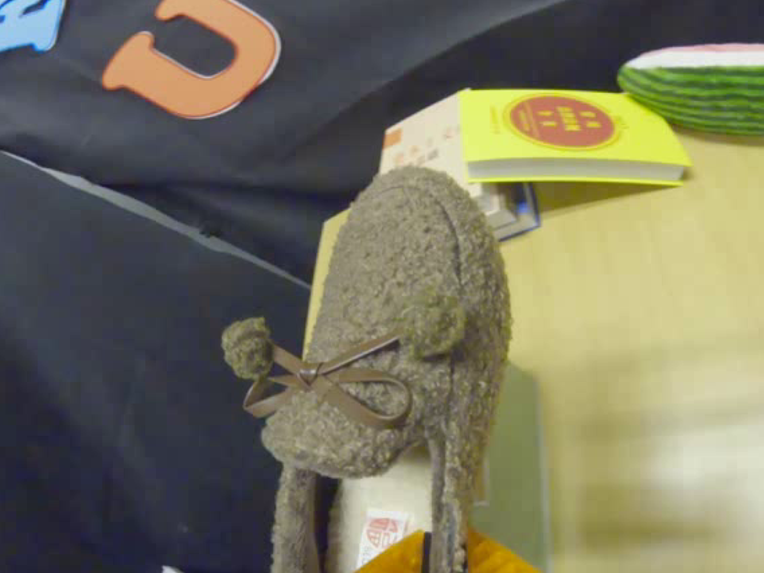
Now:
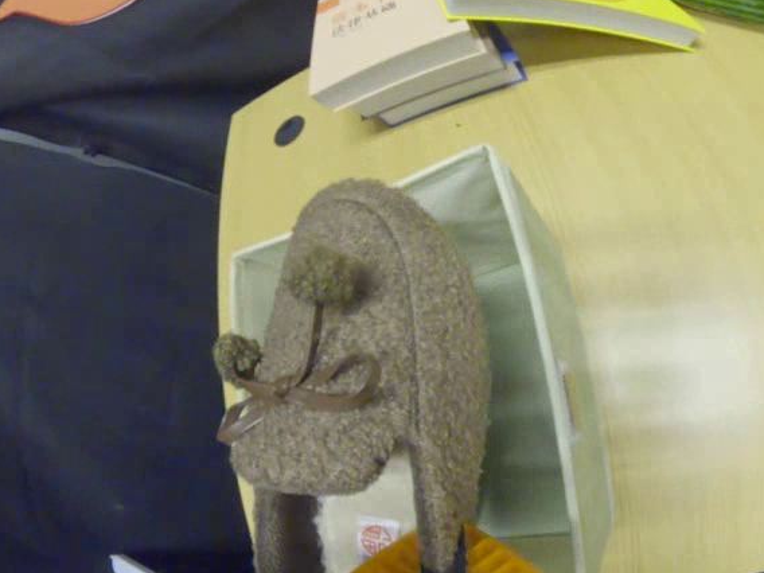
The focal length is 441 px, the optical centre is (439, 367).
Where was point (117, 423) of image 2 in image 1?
[199, 463]
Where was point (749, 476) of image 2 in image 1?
[660, 568]
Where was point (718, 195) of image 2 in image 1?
[672, 332]
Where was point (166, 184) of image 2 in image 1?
[269, 273]
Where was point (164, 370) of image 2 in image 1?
[248, 427]
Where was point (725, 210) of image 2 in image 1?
[675, 346]
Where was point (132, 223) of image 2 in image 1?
[237, 301]
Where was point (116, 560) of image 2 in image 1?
[167, 570]
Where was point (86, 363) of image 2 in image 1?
[182, 410]
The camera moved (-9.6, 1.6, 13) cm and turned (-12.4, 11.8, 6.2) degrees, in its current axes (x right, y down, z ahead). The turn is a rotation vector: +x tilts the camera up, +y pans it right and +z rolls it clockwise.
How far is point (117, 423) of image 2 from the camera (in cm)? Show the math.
Same point in image 1: (199, 463)
Lens distortion: too large to triangulate
Depth ≈ 72.0 cm
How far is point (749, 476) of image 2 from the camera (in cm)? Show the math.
Same point in image 1: (660, 568)
Lens distortion: too large to triangulate
Depth ≈ 27.1 cm
